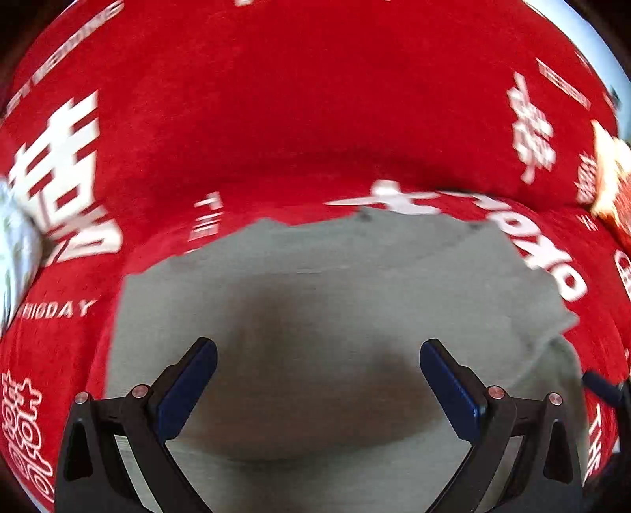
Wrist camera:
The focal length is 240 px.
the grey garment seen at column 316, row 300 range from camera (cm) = 19.9
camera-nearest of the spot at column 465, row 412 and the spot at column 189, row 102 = spot at column 465, row 412
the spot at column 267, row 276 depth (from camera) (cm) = 21.6
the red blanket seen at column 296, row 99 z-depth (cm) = 22.3
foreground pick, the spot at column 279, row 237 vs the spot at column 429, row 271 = spot at column 429, row 271
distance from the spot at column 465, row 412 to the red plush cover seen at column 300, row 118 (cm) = 28.9
